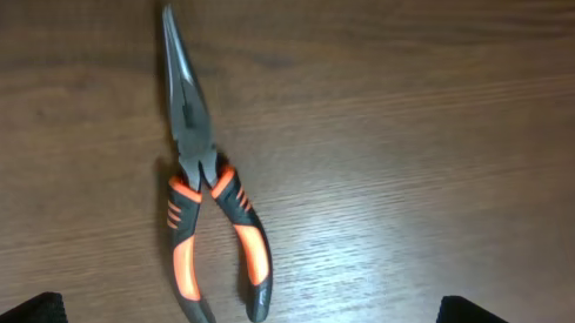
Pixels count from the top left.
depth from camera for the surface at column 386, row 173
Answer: 22.4 centimeters
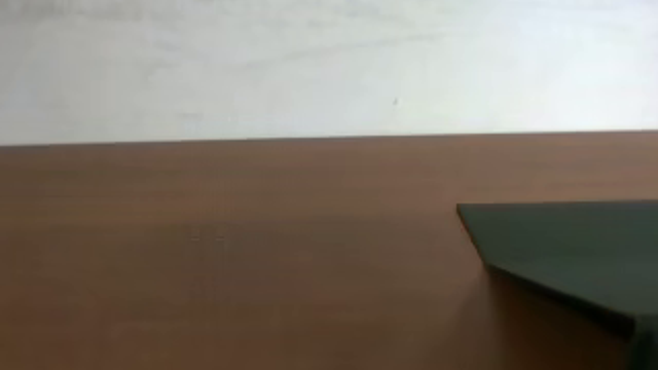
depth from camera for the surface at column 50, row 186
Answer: 55.7 centimeters
